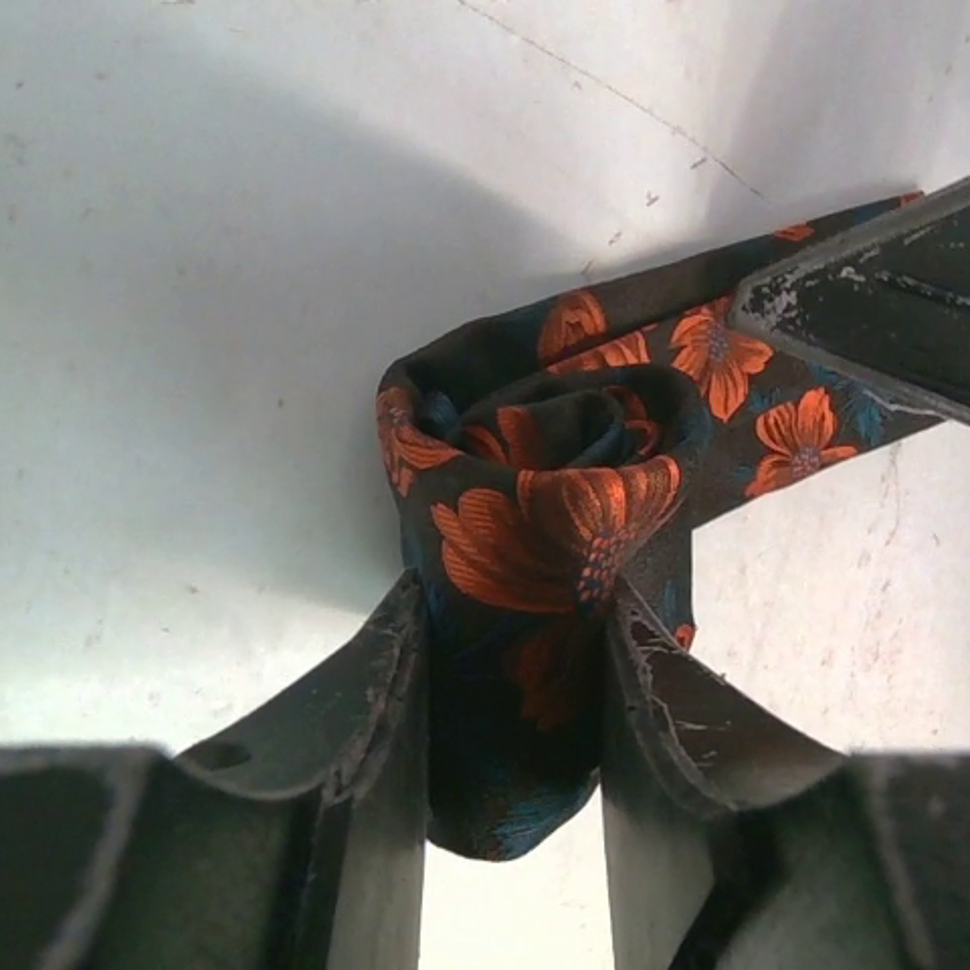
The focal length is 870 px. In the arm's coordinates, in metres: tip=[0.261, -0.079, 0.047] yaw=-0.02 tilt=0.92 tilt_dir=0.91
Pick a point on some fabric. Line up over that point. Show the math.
Fabric: pixel (593, 419)
Where the gripper would land: (398, 541)
Error right in the picture: about 0.009 m
Error up in the picture: about 0.029 m
Picture right, in the arm's axes = (cos(yaw), sin(yaw)) = (cos(-0.02), sin(-0.02)) = (1.000, -0.020)
Picture up, in the arm's axes = (-sin(yaw), cos(yaw)) = (0.020, 1.000)
Move = error right * picture right + error up * picture up = 0.009 * (1.000, -0.020) + 0.029 * (0.020, 1.000) = (0.010, 0.029) m
New position = tip + move = (0.261, -0.079) + (0.010, 0.029) = (0.271, -0.050) m
Length of the move = sqrt(0.010^2 + 0.029^2) = 0.031 m
Lined up before moving (within 0.02 m)? 0.031 >= 0.02, so no
